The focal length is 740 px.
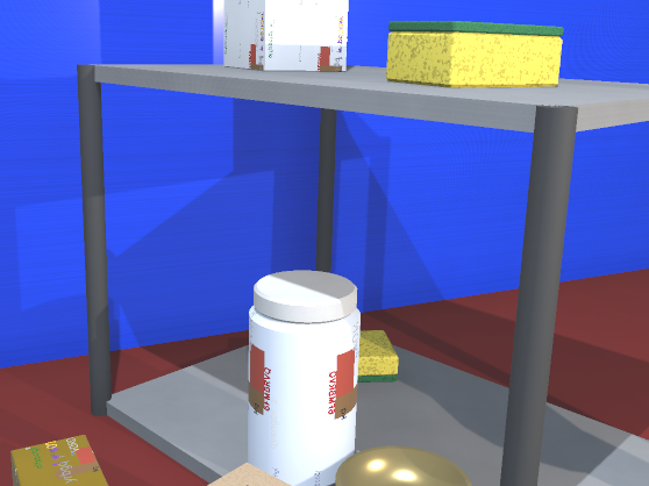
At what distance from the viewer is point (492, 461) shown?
560 millimetres

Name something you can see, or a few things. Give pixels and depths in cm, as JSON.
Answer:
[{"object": "jar", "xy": [302, 376], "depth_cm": 48.5}, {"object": "sponge", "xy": [473, 54], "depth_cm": 41.8}]

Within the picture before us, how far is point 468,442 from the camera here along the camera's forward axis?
1.916 ft

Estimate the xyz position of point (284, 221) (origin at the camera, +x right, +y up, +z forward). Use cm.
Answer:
(-4.4, 2.4, 80.4)

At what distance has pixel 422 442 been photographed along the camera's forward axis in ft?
1.908

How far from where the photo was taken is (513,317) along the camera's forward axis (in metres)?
0.882

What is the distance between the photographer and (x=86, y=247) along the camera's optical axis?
589 millimetres

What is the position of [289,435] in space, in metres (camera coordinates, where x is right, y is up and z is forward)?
(-0.024, -0.127, 0.497)

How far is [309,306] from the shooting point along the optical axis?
47.6cm

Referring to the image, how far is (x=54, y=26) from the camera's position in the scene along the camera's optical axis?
0.650 meters

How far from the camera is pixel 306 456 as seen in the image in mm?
501
